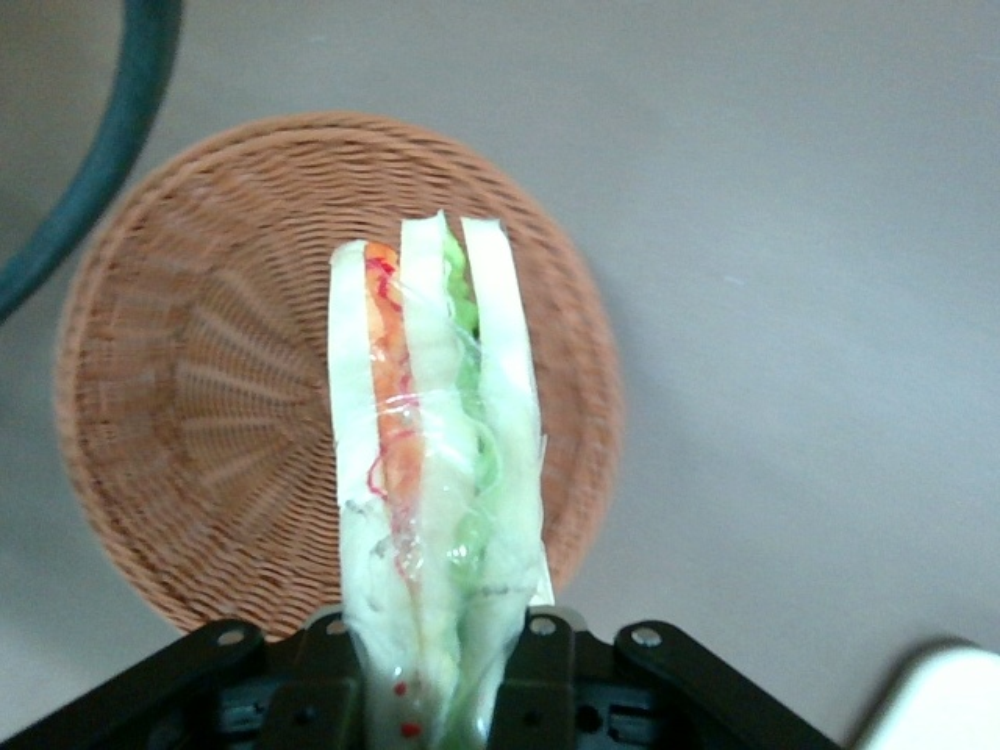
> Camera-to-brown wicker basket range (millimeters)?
353 mm.
